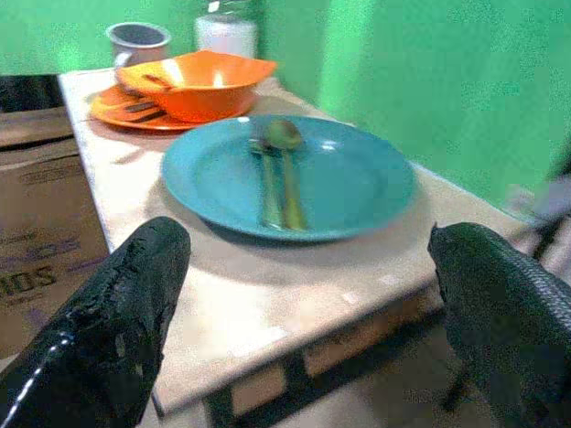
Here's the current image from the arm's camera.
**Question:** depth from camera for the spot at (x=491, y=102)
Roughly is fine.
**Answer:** About 33 centimeters

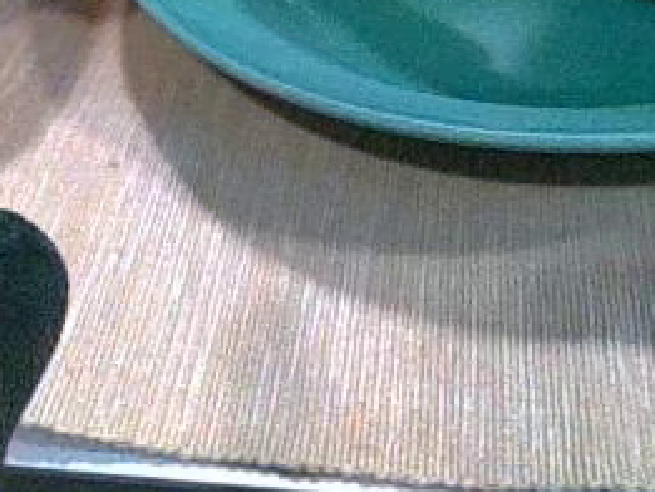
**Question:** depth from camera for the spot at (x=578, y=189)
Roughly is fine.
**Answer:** About 21 centimeters

